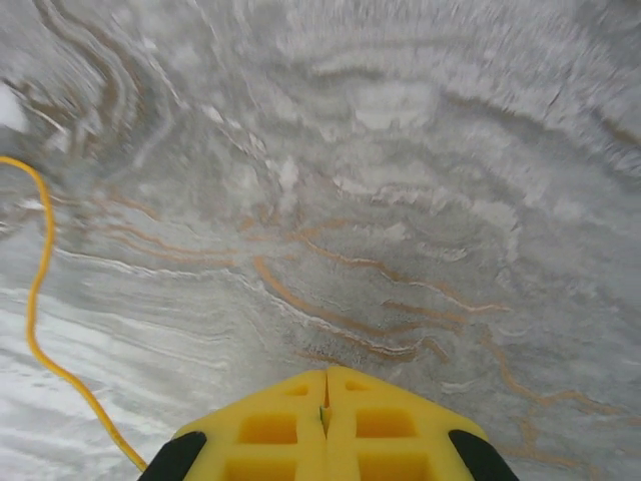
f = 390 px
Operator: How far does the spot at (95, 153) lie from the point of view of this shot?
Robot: about 126mm
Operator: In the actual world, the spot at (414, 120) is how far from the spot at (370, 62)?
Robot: about 23mm
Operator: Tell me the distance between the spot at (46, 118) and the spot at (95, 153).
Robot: about 23mm
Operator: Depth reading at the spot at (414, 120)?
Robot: about 114mm
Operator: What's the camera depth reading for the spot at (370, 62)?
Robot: about 117mm
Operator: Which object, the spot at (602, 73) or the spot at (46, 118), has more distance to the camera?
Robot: the spot at (46, 118)
